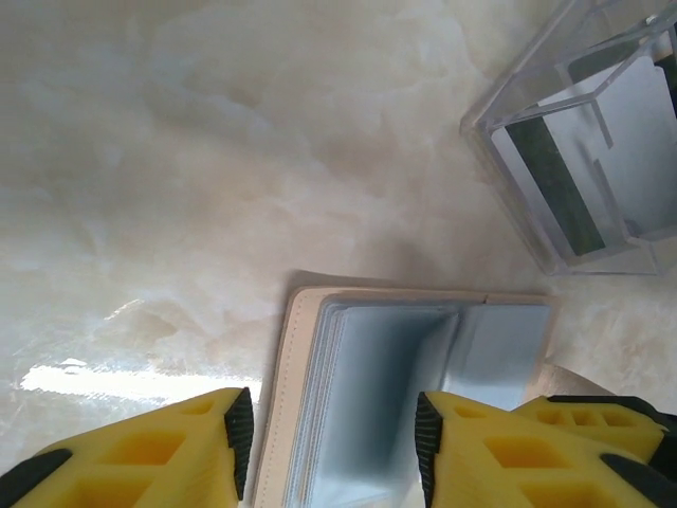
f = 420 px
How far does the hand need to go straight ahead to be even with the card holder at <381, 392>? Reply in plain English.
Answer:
6.4 cm in the pointing direction.
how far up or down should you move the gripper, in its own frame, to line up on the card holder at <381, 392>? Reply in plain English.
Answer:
The gripper should go 5.6 cm down.
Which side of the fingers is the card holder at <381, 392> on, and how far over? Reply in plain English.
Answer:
Estimate: 2.0 cm right.
